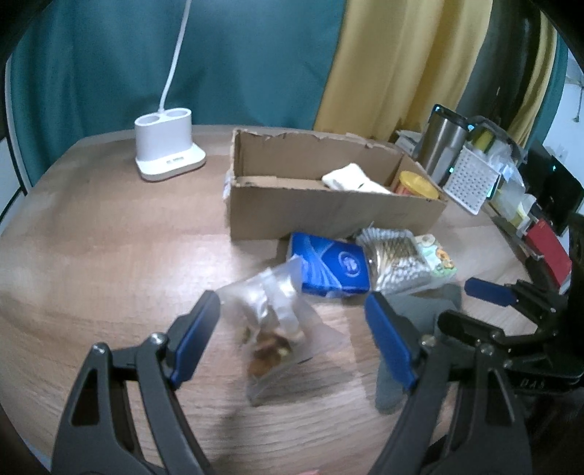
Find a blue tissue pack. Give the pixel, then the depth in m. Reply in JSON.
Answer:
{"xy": [329, 263], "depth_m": 0.187}

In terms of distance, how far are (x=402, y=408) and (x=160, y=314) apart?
202mm

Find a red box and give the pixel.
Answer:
[548,252]

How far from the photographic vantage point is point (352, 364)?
5.71 inches

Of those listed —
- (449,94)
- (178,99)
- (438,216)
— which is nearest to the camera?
(438,216)

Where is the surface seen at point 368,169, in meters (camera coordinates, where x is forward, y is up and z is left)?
(0.311, 0.098, -0.115)

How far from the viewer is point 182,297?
158 millimetres

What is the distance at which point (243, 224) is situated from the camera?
0.643 feet

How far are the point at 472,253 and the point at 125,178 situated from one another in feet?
1.759

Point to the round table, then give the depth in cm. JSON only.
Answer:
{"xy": [110, 256], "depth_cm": 16.4}

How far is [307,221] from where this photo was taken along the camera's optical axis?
0.206 meters

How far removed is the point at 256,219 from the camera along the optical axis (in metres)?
0.195

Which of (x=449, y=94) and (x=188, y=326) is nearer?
(x=188, y=326)

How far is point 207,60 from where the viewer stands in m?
0.311

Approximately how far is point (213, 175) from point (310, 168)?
13.2 cm

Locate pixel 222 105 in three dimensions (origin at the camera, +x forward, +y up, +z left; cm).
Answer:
(40.0, 27.4, 14.5)

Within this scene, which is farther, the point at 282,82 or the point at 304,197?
the point at 282,82

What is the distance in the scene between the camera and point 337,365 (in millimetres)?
143

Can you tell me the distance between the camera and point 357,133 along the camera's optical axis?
20.50 inches

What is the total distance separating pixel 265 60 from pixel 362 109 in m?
0.256
